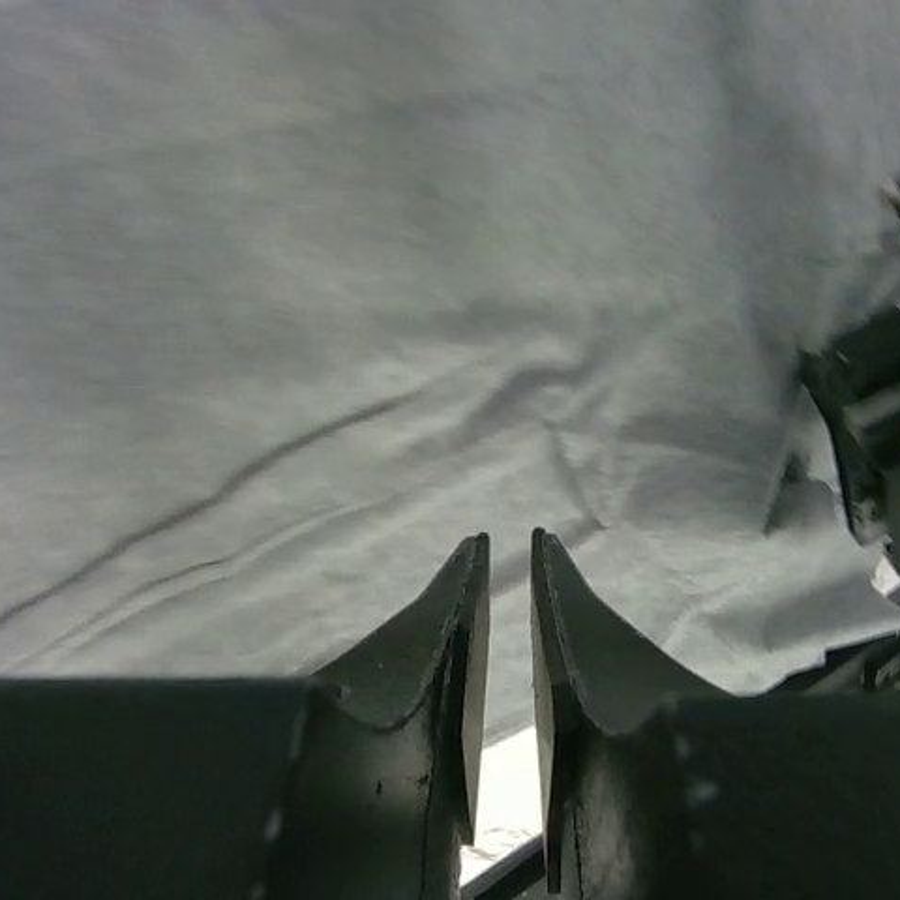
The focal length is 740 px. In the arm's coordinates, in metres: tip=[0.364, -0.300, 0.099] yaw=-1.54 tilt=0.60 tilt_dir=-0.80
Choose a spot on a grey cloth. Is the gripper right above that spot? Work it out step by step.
Grey cloth: at (299, 295)
Spot straight below the gripper: (377, 395)
Gap right in the image ≈ -0.019 m
Gap up in the image ≈ 0.034 m
Image right, in the arm's axes = (cos(yaw), sin(yaw)) = (cos(-1.54), sin(-1.54)) = (0.031, -1.000)
Image up, in the arm's axes = (-sin(yaw), cos(yaw)) = (1.000, 0.031)
Move = gap right * image right + gap up * image up = -0.019 * (0.031, -1.000) + 0.034 * (1.000, 0.031) = (0.033, 0.020) m
New position = tip + move = (0.364, -0.300) + (0.033, 0.020) = (0.397, -0.280) m
Distance to move = sqrt(0.033^2 + 0.020^2) = 0.039 m
Lined up (within 0.02 m)? 0.039 >= 0.02, so no
